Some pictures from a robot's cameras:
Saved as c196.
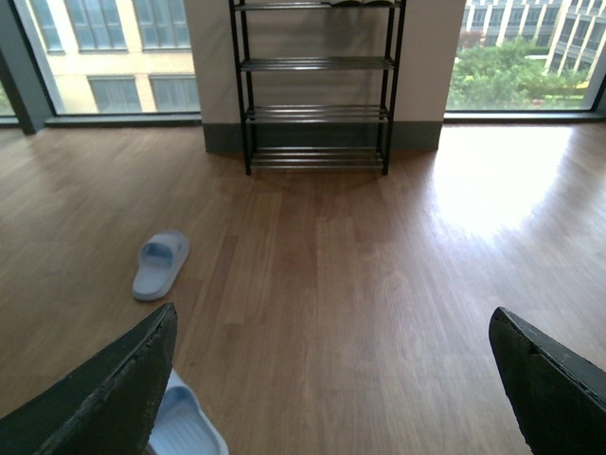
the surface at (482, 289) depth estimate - 33in
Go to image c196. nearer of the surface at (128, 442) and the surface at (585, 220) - the surface at (128, 442)
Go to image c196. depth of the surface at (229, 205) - 47in
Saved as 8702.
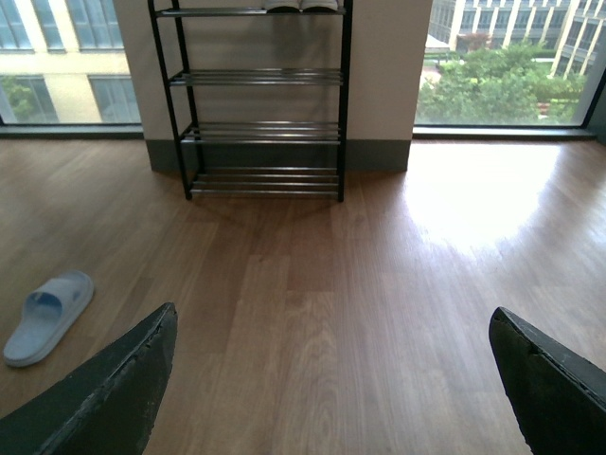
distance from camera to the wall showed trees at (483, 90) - 63in
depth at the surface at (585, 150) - 61in
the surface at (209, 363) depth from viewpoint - 27in
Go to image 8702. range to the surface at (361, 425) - 23in
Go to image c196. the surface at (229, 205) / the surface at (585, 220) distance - 42in
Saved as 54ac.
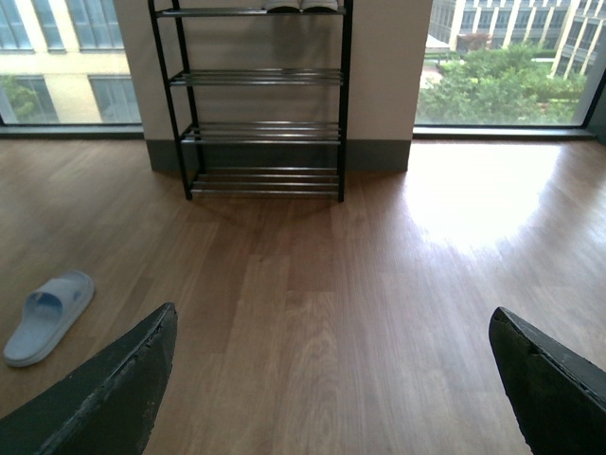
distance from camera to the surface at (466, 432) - 23in
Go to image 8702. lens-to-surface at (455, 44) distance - 60in
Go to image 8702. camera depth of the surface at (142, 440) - 3in
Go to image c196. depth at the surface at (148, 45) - 65in
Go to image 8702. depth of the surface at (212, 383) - 26in
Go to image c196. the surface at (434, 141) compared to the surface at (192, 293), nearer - the surface at (192, 293)
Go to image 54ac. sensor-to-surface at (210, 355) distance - 28in
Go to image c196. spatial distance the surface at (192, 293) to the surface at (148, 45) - 52in
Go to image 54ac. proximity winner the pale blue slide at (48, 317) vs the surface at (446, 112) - the pale blue slide at (48, 317)
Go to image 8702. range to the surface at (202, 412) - 24in
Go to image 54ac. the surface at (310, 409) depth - 24in
